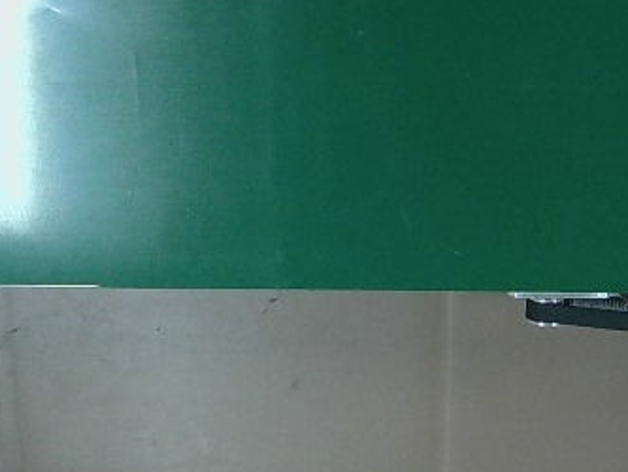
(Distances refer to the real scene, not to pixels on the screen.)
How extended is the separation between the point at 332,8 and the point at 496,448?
27.3 cm

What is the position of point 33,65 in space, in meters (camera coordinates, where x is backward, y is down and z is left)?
(-0.394, -0.075, 0.122)

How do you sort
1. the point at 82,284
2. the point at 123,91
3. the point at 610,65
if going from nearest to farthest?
the point at 610,65 < the point at 123,91 < the point at 82,284

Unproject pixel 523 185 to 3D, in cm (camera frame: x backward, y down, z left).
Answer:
(-38.8, -2.3, -9.5)

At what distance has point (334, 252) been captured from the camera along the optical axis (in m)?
0.40

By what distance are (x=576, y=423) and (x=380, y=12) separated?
0.876 feet

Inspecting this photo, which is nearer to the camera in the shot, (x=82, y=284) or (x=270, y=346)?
(x=82, y=284)

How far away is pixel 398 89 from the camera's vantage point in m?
0.38

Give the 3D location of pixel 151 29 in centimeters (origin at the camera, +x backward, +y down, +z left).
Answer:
(-38.6, -9.0, 7.0)

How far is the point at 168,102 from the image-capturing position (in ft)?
1.29

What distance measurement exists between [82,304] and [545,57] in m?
0.29

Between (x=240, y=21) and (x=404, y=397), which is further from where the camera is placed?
(x=404, y=397)

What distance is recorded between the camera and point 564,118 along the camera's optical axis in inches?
14.89

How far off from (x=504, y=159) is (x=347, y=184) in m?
0.07

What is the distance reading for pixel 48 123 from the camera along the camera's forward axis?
40.1cm

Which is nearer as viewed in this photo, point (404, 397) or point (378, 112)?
point (378, 112)

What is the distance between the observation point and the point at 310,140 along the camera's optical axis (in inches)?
15.45

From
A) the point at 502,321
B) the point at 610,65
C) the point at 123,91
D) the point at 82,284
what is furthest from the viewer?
the point at 502,321

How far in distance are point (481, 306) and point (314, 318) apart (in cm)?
9.4

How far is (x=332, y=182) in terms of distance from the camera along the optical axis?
1.300 feet

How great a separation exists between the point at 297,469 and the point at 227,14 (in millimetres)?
270

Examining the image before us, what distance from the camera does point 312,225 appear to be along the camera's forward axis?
402 millimetres

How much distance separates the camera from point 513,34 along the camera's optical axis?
1.219 feet
